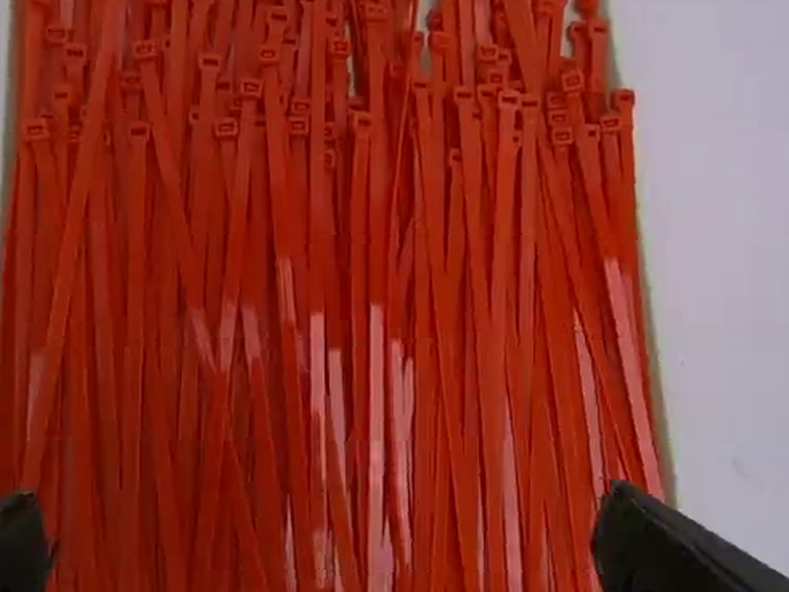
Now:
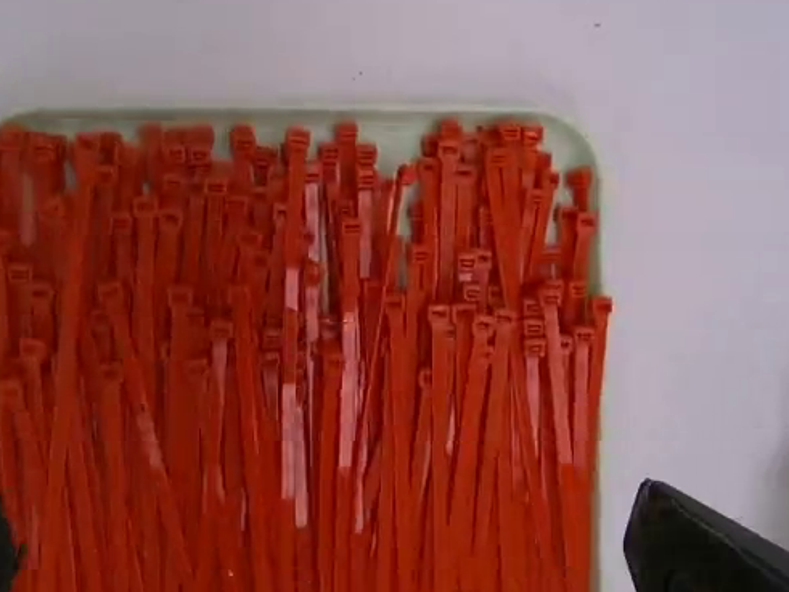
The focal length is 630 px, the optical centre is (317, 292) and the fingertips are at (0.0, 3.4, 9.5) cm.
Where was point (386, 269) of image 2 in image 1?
[409, 60]
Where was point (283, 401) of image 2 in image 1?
[311, 162]
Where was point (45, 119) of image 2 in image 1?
out of view
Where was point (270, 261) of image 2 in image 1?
[298, 42]
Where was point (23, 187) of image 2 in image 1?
out of view
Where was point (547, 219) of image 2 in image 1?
[560, 29]
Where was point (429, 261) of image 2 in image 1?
[451, 53]
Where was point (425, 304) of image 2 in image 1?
[449, 91]
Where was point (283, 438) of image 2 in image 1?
[311, 194]
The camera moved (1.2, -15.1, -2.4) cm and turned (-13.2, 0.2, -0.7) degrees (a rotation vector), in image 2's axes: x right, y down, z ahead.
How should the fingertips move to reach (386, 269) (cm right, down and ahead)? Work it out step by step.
In image 1: (409, 60)
Lens distortion: small
Corrected for the turn = (409, 60) rotated by (13.2, -0.2, 0.7) degrees = (422, -122)
Parallax in y = -122 - 269 = -391 px
Pixels from centre = -122 - 292 = -414 px
Depth = (focal length * move down - pixels from centre * move ahead) / parallax = (630 * (-15.1) - (-414) * (-2.4)) / (-391) = (-9513 - 993.6) / (-391) = -10506.6 / (-391) = 26.9 cm
Right of the camera = (x - centre x) * depth / focal length = (386 - 317) * 26.9 / 630 = 2.9 cm
Down from the camera = (y - centre y) * depth / focal length = (269 - 292) * 26.9 / 630 = -1.0 cm
Offset = (right, down, depth) - fingertips = (2.9, -1.0, 26.9) - (0.0, 3.4, 9.5) = (2.9, -4.4, 17.4) cm
Between the fingers? no
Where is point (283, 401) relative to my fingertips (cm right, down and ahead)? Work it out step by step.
In image 1: (311, 162)
Lens distortion: small
Corrected for the turn = (311, 162) rotated by (13.2, -0.2, 0.7) degrees = (311, 0)
Parallax in y = 0 - 401 = -401 px
Pixels from centre = 0 - 292 = -292 px
Depth = (focal length * move down - pixels from centre * move ahead) / parallax = (630 * (-15.1) - (-292) * (-2.4)) / (-401) = (-9513 - 700.8) / (-401) = -10213.8 / (-401) = 25.5 cm
Right of the camera = (x - centre x) * depth / focal length = (283 - 317) * 25.5 / 630 = -1.4 cm
Down from the camera = (y - centre y) * depth / focal length = (401 - 292) * 25.5 / 630 = 4.4 cm
Offset = (right, down, depth) - fingertips = (-1.4, 4.4, 25.5) - (0.0, 3.4, 9.5) = (-1.4, 1.0, 16.0) cm
Between the fingers? no
